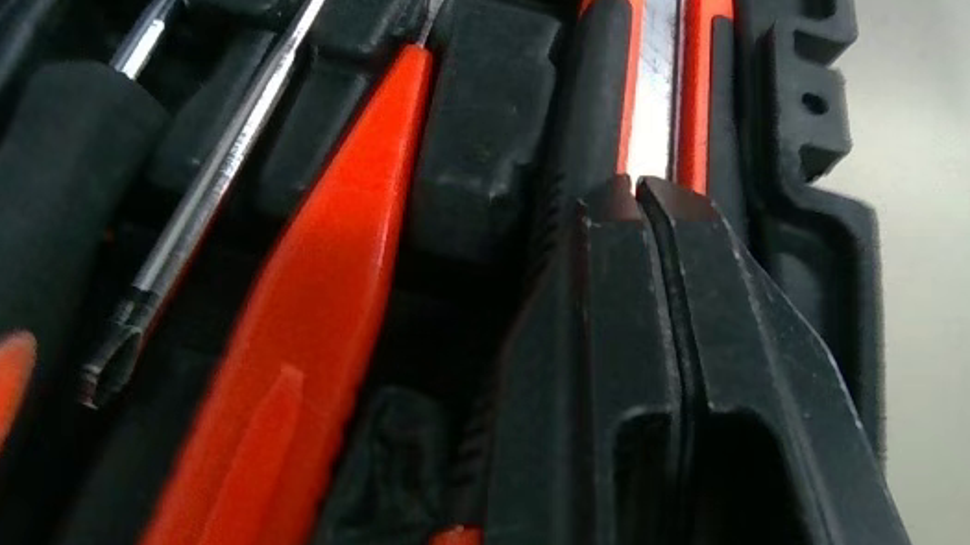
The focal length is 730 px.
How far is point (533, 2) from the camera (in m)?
0.151
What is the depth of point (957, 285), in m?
0.145
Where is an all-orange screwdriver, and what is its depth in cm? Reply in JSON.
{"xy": [320, 366], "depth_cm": 8.9}
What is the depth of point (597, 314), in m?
0.064
